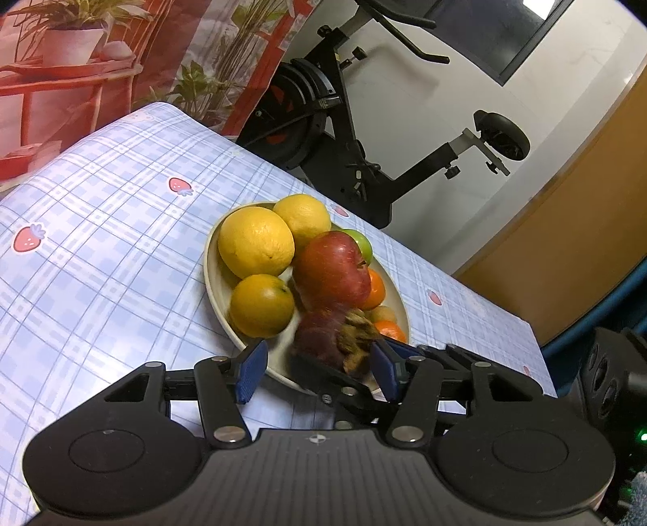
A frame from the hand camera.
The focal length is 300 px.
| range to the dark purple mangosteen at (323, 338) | 17.8 cm. |
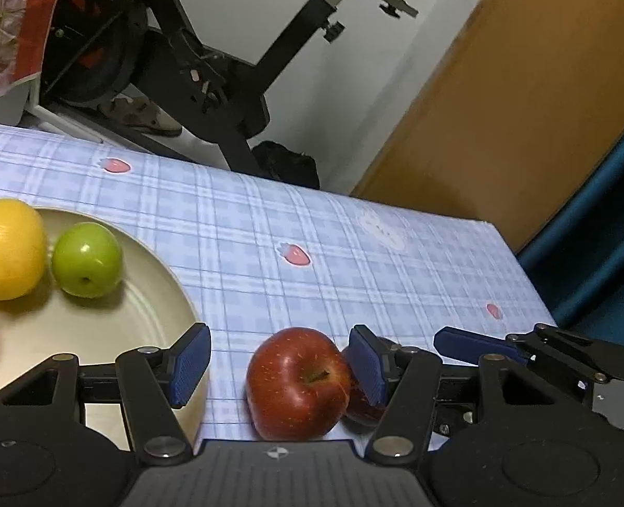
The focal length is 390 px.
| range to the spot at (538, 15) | 39.6 cm. |
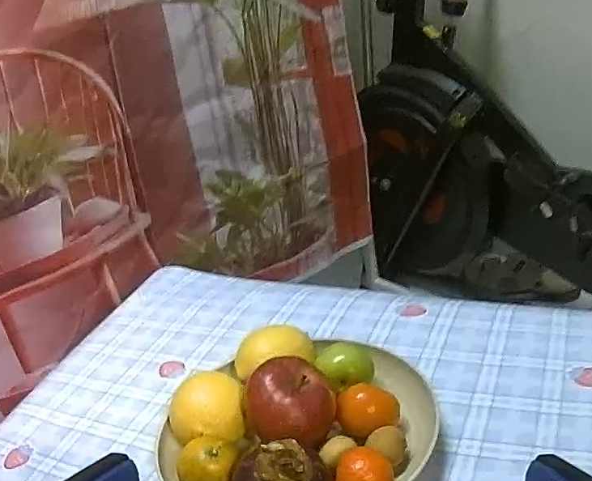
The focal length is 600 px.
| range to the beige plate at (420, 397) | 39.9 cm. |
